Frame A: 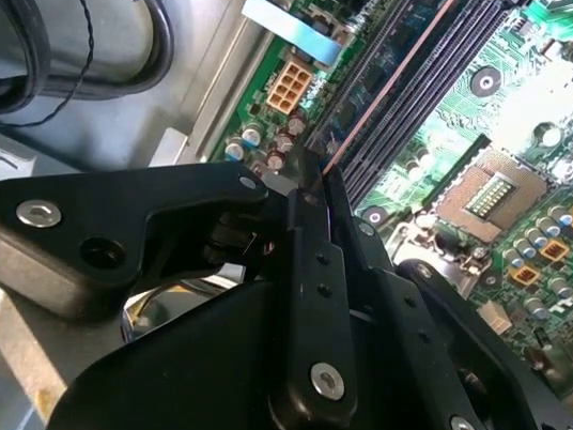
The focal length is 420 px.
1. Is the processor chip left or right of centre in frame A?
right
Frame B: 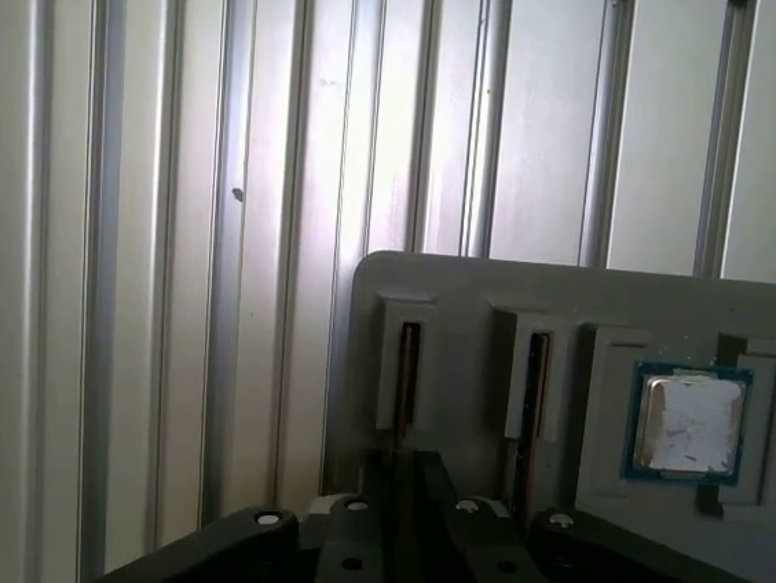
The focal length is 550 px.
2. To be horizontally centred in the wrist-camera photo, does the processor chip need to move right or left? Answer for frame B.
left
